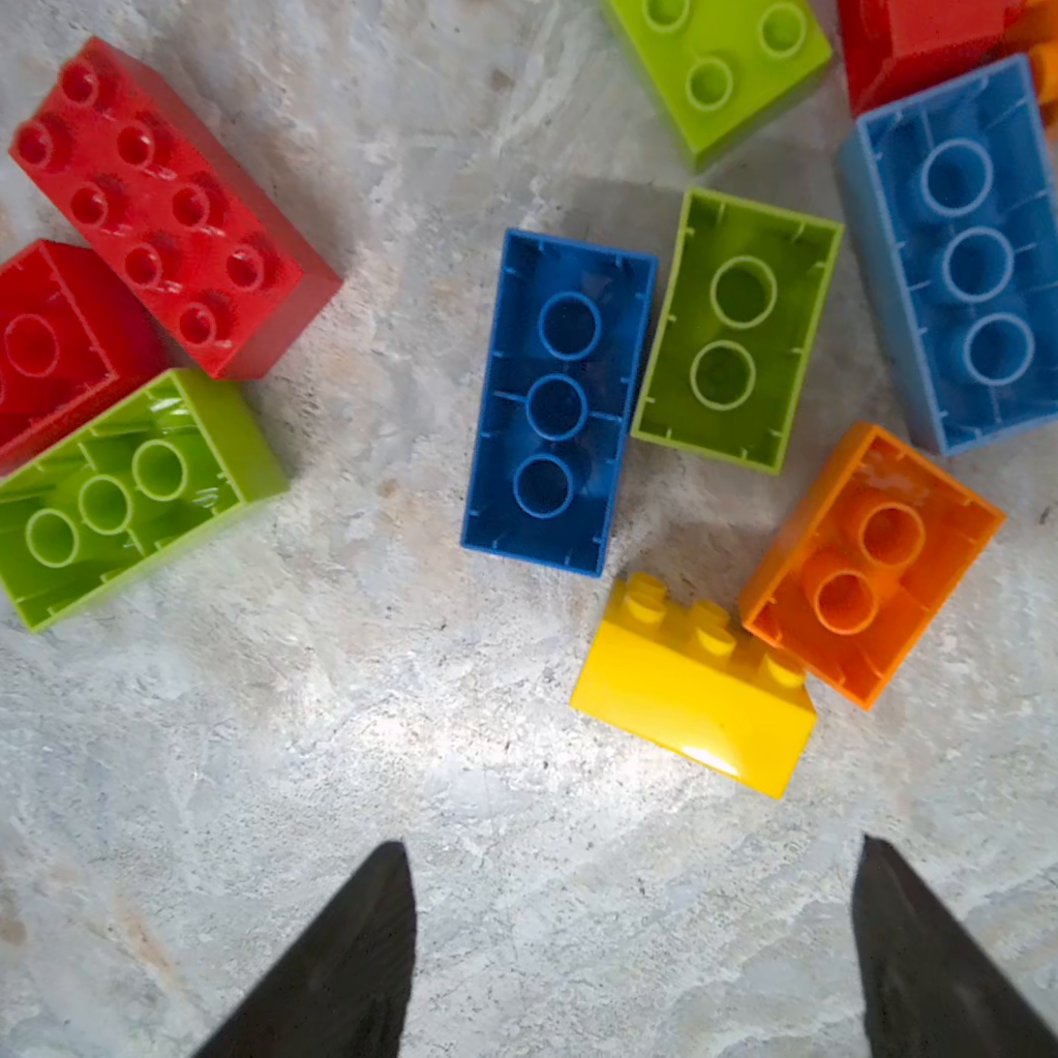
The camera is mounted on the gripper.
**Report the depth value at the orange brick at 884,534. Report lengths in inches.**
5.9

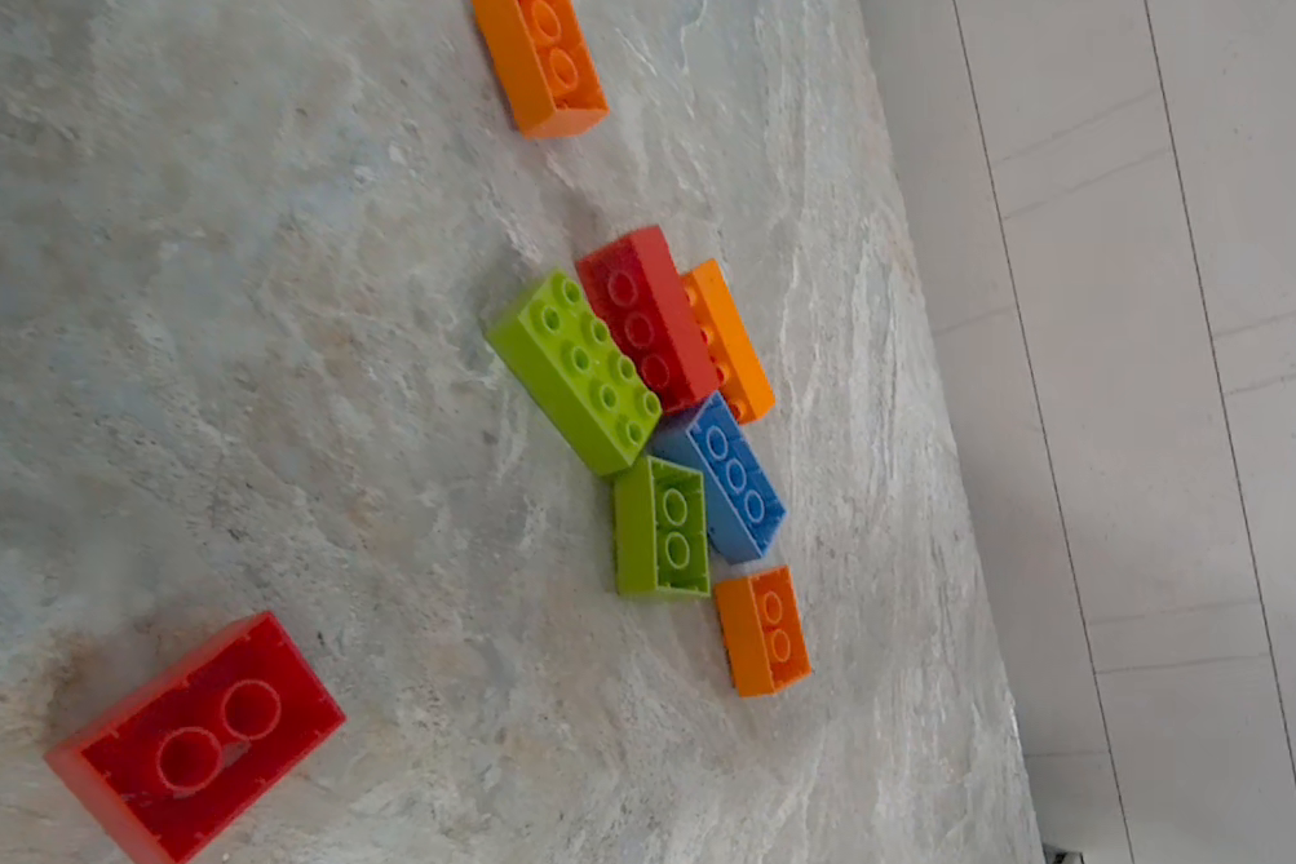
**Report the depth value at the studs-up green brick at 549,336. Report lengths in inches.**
11.5

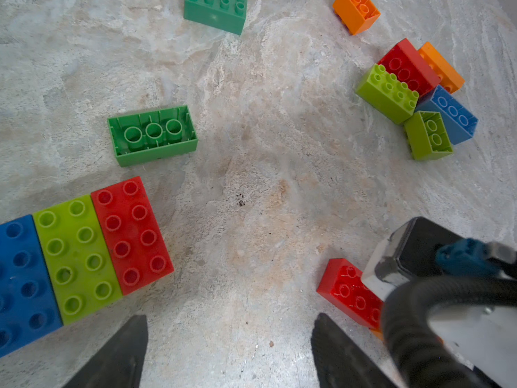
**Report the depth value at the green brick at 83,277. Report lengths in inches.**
5.2

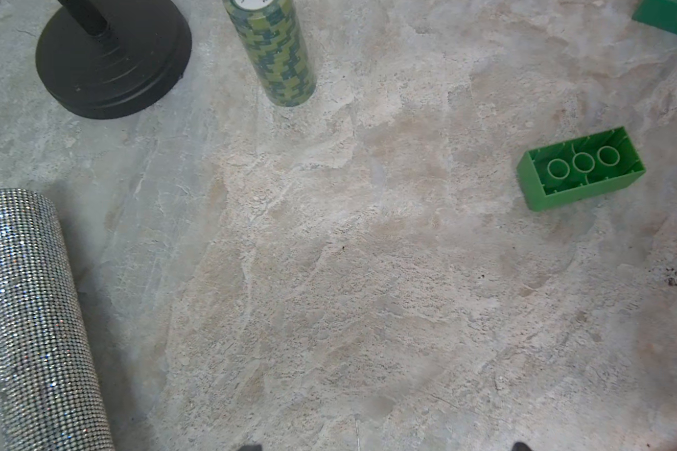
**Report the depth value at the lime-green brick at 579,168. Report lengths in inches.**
8.4

